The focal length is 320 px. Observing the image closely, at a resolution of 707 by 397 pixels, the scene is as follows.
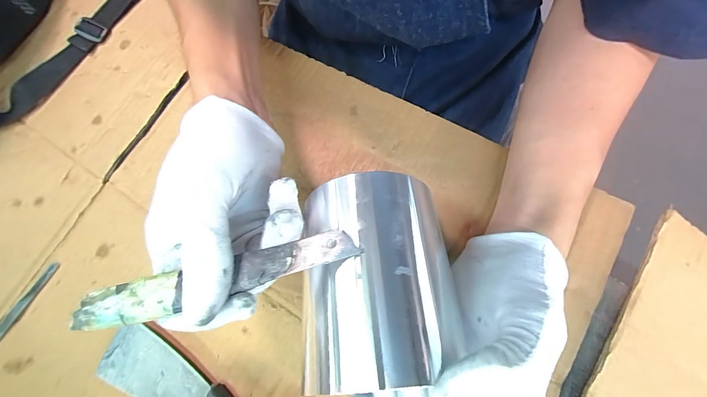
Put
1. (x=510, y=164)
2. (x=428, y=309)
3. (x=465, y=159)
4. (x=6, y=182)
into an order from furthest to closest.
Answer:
(x=6, y=182), (x=465, y=159), (x=510, y=164), (x=428, y=309)

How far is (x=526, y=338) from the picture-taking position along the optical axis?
0.13m

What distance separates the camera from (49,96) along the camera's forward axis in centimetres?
34.6

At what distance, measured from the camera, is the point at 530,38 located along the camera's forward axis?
368mm

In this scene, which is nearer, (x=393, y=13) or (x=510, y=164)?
(x=393, y=13)

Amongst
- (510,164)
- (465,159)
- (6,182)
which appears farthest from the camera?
(6,182)

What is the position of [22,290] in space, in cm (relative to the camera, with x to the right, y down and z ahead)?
(-29.7, 8.3, 28.6)

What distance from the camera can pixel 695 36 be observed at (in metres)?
0.18

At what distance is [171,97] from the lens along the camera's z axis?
321mm

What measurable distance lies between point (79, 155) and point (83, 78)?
9.3cm

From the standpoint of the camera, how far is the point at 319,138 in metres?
0.29

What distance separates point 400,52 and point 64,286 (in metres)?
0.38

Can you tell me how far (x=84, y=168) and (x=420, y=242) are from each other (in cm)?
33.3

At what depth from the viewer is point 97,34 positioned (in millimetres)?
352

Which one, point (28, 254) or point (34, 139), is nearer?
point (28, 254)

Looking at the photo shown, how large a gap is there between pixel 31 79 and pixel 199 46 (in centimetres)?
26.7

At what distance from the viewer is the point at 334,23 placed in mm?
287

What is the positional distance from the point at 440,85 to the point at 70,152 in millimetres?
392

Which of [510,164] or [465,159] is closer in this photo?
[510,164]

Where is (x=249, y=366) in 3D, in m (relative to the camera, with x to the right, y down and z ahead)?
(-0.079, 0.128, 0.243)

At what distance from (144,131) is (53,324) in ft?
0.61

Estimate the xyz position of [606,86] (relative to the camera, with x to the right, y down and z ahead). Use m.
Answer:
(0.166, -0.074, 0.210)

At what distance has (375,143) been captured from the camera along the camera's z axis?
281mm
